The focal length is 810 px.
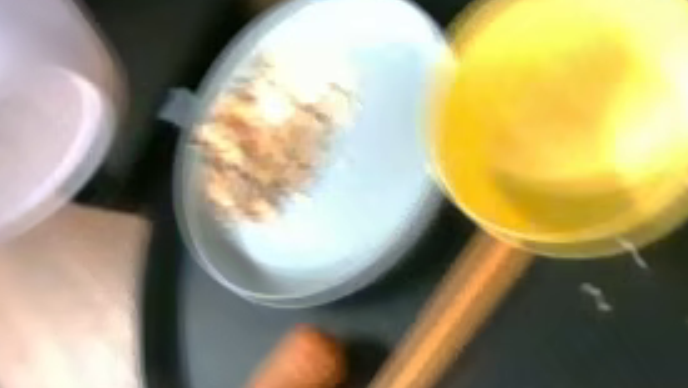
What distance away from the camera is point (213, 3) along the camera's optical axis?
1.872 ft

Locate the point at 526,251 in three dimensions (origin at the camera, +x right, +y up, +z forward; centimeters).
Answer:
(8.4, -2.7, 38.3)

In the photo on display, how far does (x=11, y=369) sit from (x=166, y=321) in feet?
0.552

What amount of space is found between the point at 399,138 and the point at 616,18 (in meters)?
0.132

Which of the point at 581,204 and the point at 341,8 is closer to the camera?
the point at 581,204

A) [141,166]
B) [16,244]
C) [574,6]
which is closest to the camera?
[574,6]

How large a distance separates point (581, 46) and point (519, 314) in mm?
123

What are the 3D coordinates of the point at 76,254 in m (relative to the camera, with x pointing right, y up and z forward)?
(-0.197, -0.044, 0.586)

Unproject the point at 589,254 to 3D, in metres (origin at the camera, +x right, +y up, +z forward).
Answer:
(0.097, -0.024, 0.329)

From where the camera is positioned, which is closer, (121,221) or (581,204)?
(581,204)

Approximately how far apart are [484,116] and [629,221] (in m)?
0.088

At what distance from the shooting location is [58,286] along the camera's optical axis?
585 mm

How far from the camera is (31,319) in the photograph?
0.591 m

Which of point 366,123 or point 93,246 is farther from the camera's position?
point 93,246

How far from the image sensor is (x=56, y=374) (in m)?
0.554

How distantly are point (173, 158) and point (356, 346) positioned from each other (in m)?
0.201

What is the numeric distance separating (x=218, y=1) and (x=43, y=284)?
24.8 centimetres

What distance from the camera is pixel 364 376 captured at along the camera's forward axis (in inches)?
16.19

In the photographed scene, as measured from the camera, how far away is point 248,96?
511mm

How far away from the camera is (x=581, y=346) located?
35.5 centimetres

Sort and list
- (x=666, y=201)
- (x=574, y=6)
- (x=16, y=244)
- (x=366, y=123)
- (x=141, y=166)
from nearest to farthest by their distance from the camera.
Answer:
(x=666, y=201)
(x=574, y=6)
(x=366, y=123)
(x=141, y=166)
(x=16, y=244)

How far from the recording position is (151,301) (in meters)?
0.504

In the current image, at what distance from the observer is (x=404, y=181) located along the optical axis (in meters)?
0.435
